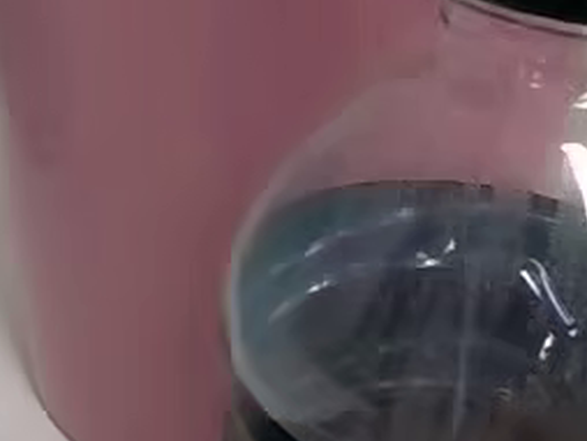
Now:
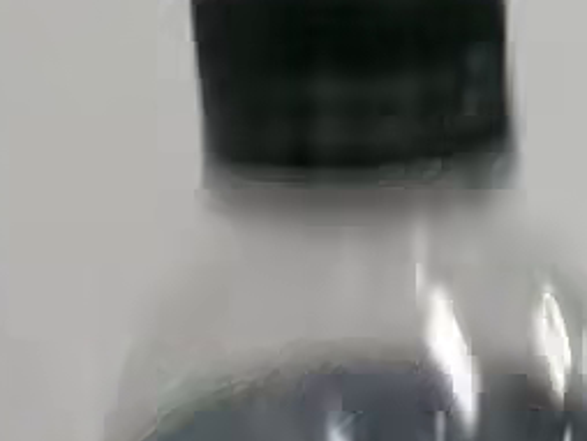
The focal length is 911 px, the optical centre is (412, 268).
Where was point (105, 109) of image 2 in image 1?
out of view
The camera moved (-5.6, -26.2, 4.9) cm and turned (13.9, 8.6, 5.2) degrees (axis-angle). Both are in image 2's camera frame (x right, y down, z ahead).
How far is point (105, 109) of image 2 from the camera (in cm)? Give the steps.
Match in image 1: out of view, so can't triangulate
Depth by eye ≈ 27.6 cm
